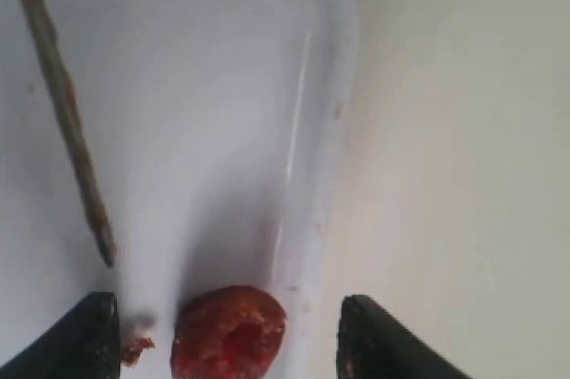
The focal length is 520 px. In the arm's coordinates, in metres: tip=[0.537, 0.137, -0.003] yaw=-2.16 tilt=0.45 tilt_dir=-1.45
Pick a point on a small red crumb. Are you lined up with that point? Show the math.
Small red crumb: at (136, 348)
Spot straight below the gripper: (227, 327)
Gap right in the image: about -0.018 m
Gap up in the image: about -0.009 m
Image right, in the arm's axes = (cos(yaw), sin(yaw)) = (cos(-2.16), sin(-2.16)) = (-0.556, -0.831)
Image up, in the arm's axes = (-sin(yaw), cos(yaw)) = (0.831, -0.556)
Move = gap right * image right + gap up * image up = -0.018 * (-0.556, -0.831) + (-0.009) * (0.831, -0.556) = (0.003, 0.020) m
New position = tip + move = (0.537, 0.137) + (0.003, 0.020) = (0.540, 0.157) m
Length of the move = sqrt(0.003^2 + 0.020^2) = 0.02022 m
Lined up (within 0.02 m)? 0.02022 >= 0.02, so no
